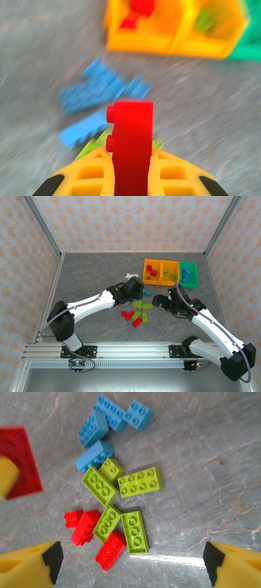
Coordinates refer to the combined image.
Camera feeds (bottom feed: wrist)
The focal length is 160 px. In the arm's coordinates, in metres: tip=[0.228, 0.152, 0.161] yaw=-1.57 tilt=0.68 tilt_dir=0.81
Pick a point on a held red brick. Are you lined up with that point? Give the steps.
Held red brick: at (21, 462)
Spot straight below the gripper: (187, 513)
Gap right in the picture ≈ -0.116 m
Gap up in the picture ≈ 0.060 m
Picture right, in the arm's axes = (cos(yaw), sin(yaw)) = (cos(-1.57), sin(-1.57)) = (0.001, -1.000)
Picture up, in the arm's axes = (-sin(yaw), cos(yaw)) = (1.000, 0.001)
Move = gap right × picture right + gap up × picture up = -0.116 × (0.001, -1.000) + 0.060 × (1.000, 0.001) = (0.060, 0.116) m
Goal = tip + move = (0.228, 0.152) + (0.060, 0.116) = (0.288, 0.268) m
Length of the move = √(0.060² + 0.116²) = 0.131 m
Lined up (within 0.02 m)? 0.131 ≥ 0.02, so no
